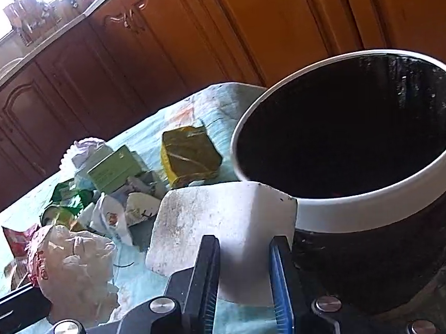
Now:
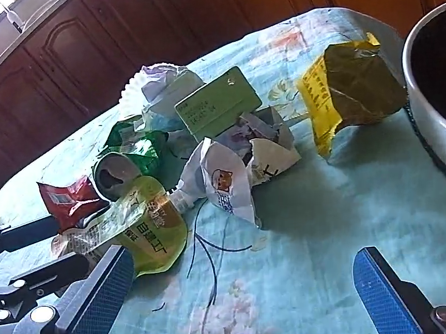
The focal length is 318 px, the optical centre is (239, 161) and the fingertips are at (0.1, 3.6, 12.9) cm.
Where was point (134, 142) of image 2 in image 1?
[69, 198]
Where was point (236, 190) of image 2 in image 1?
[120, 225]
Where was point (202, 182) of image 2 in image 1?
[102, 221]
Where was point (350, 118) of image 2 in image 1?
[194, 175]
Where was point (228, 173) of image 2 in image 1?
[115, 214]
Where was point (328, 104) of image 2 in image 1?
[168, 168]
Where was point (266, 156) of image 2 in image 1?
[141, 203]
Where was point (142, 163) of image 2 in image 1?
[73, 212]
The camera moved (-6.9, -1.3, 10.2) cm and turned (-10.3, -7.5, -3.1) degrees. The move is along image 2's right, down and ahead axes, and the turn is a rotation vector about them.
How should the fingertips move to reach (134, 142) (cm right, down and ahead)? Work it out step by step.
Match in image 1: (69, 198)
Lens distortion: too large to triangulate
Estimated depth ≈ 29.9 cm
Right of the camera ≈ -10.3 cm
Down from the camera ≈ -1.9 cm
From the fingertips = (right, down, depth) - fingertips = (-10.3, -1.9, 29.9) - (0.1, 3.6, 12.9) = (-10.4, -5.5, 17.0) cm
Is that point where the fingertips would close? no
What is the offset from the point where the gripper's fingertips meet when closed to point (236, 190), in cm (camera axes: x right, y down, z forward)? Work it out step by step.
Match in image 1: (120, 225)
Lens distortion: too large to triangulate
Estimated depth ≈ 17.4 cm
Right of the camera = (x - centre x) × depth / focal length = (236 - 239) × 17.4 / 318 = -0.2 cm
Down from the camera = (y - centre y) × depth / focal length = (190 - 161) × 17.4 / 318 = 1.6 cm
From the fingertips = (right, down, depth) - fingertips = (-0.2, 1.6, 17.4) - (0.1, 3.6, 12.9) = (-0.3, -2.0, 4.5) cm
Is that point where the fingertips would close? no
